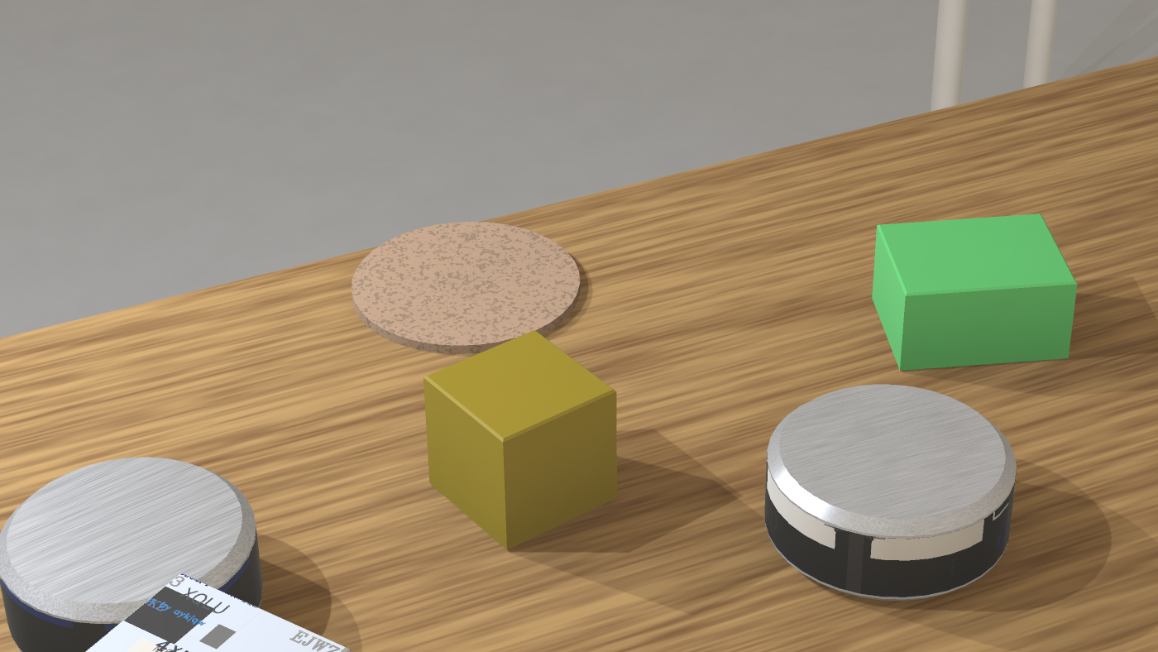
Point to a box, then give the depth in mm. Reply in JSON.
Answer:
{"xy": [973, 292], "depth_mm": 905}

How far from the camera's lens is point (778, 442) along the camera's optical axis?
0.827 meters

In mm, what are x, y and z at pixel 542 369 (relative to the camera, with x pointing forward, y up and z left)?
(842, -15, 13)

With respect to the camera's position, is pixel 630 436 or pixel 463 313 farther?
pixel 463 313

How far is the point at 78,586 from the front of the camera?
768 millimetres

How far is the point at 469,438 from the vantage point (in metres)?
0.828

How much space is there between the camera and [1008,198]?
102.8 centimetres

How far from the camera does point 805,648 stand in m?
0.791

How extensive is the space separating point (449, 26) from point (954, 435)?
2.140 metres

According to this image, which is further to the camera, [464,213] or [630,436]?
[464,213]

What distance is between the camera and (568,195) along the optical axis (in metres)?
2.575

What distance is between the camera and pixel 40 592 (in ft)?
2.515

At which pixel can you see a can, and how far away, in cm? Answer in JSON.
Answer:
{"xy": [121, 548], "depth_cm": 78.4}

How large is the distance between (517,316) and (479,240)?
0.196 ft

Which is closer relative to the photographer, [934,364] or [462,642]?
[462,642]

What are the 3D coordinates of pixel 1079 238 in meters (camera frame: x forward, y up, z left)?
(1.001, 0.036, -0.208)

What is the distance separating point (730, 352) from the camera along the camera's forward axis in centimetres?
93.4

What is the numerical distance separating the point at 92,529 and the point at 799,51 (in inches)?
83.93

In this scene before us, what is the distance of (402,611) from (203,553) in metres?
0.072
